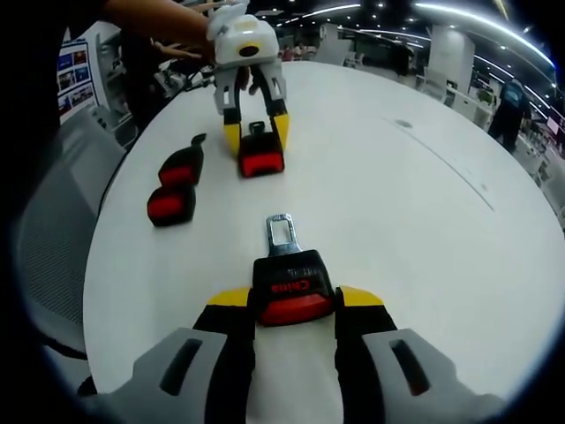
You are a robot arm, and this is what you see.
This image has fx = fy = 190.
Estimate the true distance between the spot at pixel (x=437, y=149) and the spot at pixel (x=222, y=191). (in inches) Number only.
14.6

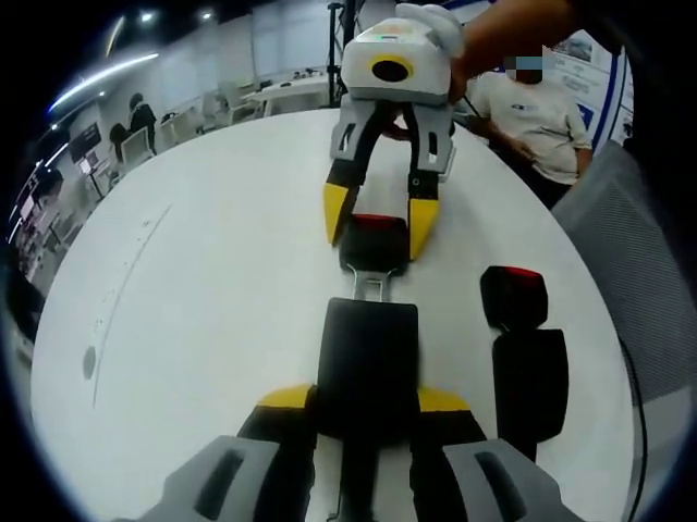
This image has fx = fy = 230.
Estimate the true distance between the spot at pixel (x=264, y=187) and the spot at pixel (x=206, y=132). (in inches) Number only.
162.7

